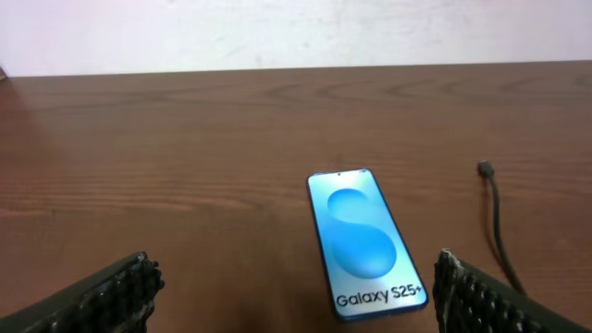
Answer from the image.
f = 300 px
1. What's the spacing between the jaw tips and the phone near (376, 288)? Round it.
The gap is 6 inches.
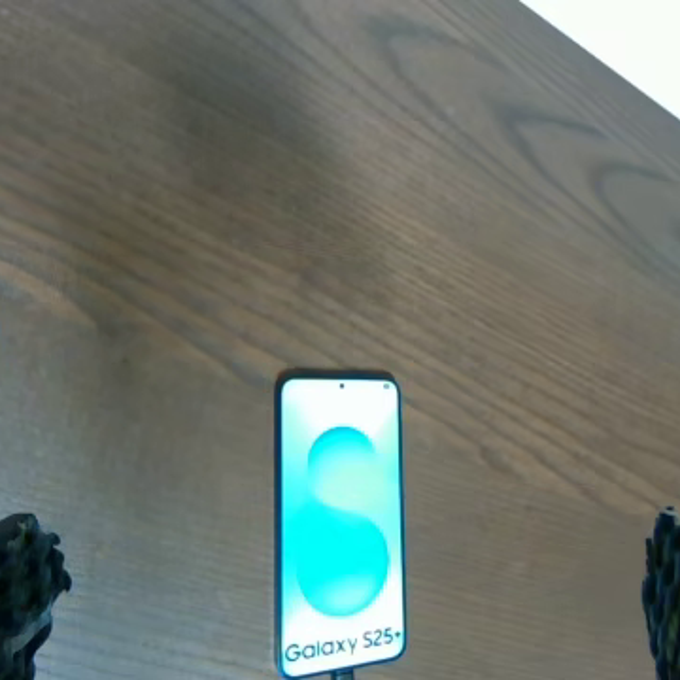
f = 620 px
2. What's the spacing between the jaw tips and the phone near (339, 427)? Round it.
The gap is 10 inches.
